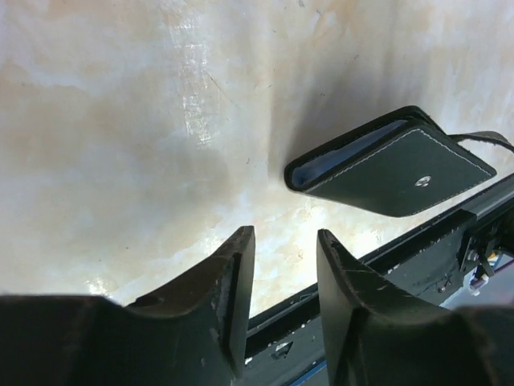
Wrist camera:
How far past the fingertips, in the pointing direction, is the card holder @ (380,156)? 1.5 inches in the pointing direction.
For alignment with the card holder, what lateral step should the arm take? I'd say 1.8 inches to the right.
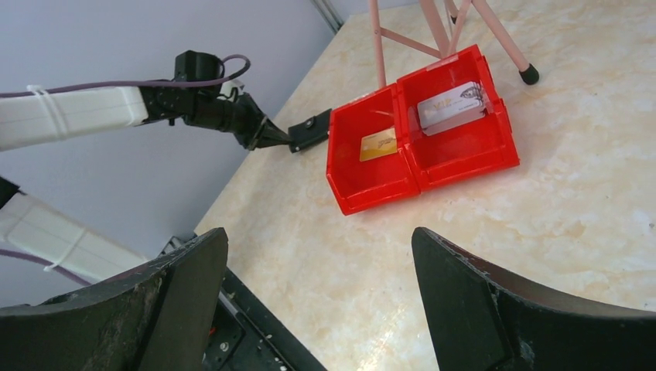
How far past the fingertips, in the pointing direction, is the gold credit card? 13.5 inches in the pointing direction.
For alignment with the gold credit card, what lateral step should the arm take? I'd say 3.4 inches to the right.
